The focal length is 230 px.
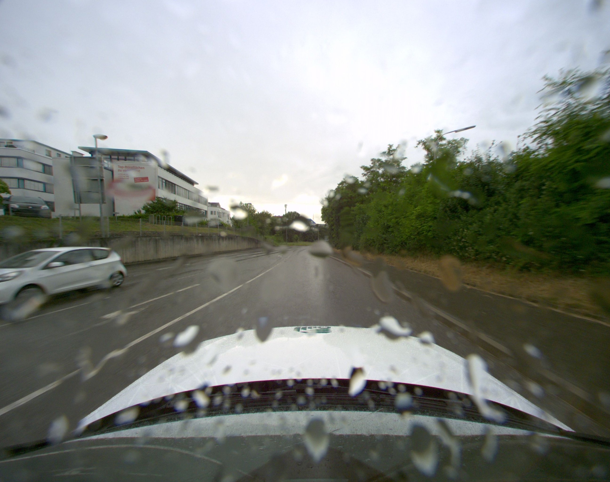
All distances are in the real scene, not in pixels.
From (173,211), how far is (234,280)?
31.0m

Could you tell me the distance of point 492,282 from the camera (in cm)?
635

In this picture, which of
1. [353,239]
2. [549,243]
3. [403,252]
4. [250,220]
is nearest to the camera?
[549,243]

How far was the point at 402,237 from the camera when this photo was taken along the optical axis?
13.5m

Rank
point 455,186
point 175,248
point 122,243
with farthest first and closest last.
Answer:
point 175,248 → point 122,243 → point 455,186

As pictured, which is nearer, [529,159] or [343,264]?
[529,159]

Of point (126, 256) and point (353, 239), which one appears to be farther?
point (353, 239)

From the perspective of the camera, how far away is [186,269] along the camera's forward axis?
508 inches

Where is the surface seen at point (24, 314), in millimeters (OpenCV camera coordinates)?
(-7287, 1875, 5835)

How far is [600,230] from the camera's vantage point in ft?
14.8

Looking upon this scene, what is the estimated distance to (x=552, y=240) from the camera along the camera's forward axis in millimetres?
5296

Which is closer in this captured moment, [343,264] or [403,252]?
[403,252]

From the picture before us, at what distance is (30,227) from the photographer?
462 inches

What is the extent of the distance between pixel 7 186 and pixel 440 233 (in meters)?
34.3

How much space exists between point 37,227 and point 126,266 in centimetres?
835

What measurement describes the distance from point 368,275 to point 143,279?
31.1 feet

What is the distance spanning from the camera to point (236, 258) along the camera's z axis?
20365mm

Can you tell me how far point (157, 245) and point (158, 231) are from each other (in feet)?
8.03

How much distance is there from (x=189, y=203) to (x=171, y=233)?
1372 inches

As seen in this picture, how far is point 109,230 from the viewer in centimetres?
1594

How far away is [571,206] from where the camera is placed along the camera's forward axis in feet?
16.2

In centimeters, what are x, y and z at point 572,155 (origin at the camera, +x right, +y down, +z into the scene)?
(589, -184, 510)

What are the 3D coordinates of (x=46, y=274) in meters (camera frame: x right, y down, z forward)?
(-7.19, 0.93, 6.24)
